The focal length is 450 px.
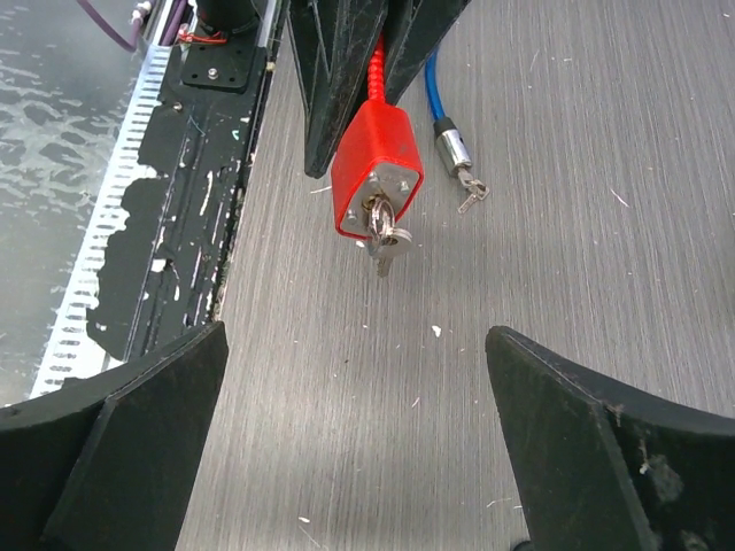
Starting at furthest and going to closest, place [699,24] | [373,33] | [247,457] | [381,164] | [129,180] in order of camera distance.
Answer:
[699,24], [129,180], [247,457], [373,33], [381,164]

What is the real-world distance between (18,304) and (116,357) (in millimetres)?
102

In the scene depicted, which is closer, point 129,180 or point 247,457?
point 247,457

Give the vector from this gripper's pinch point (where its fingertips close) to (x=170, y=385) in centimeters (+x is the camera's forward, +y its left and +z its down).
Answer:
(-4.1, 4.4, 0.7)

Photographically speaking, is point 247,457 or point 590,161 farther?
point 590,161

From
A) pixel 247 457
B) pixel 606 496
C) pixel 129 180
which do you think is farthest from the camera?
pixel 129 180

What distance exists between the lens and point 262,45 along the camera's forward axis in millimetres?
509

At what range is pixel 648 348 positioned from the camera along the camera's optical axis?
0.401 m

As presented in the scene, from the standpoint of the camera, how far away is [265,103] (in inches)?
18.91

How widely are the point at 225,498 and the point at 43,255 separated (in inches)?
10.68

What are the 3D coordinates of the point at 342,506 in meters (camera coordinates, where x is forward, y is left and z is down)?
(0.345, 0.014, 0.174)

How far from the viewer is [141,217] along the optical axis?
42.2cm

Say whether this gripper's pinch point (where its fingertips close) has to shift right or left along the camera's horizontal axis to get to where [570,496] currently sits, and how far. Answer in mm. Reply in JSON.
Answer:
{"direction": "right", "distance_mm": 45}

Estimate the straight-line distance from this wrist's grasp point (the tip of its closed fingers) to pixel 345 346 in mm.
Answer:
244

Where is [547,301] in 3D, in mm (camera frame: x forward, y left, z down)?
(413, -171, 19)

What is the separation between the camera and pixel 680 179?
0.469 m

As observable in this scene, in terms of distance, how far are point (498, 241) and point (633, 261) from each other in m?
0.132

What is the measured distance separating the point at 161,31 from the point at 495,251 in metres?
0.446

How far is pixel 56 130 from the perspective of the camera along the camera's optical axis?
45.1cm

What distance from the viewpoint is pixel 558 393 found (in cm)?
9.5

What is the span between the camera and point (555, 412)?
0.321 ft

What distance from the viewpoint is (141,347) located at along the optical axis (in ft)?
1.249

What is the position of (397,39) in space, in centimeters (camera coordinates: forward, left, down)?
(15.8, -1.3, -8.5)

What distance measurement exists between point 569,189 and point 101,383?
18.32 inches

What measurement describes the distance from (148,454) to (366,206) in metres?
0.087

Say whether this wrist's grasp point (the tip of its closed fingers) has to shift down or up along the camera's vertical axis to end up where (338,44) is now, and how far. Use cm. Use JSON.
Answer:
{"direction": "up", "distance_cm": 10.1}

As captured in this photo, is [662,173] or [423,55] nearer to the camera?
[423,55]
